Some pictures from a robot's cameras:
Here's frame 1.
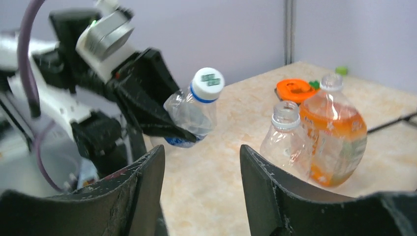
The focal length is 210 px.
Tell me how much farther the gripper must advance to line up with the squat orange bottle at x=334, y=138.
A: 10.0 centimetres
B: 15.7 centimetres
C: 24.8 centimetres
A: 10.0 centimetres
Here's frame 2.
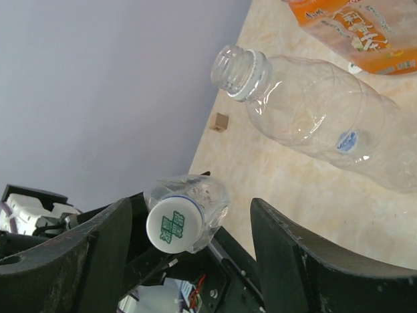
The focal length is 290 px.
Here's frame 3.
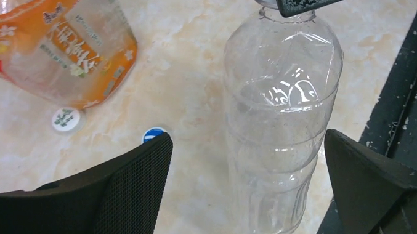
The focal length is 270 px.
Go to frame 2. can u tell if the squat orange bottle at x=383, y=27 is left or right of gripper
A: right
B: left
A: right
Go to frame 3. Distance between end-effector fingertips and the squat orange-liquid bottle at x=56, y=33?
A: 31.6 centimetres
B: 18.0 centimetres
B: 18.0 centimetres
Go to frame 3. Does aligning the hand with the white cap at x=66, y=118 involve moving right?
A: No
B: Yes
A: No
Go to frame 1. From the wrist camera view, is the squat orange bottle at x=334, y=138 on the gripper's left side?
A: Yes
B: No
B: No
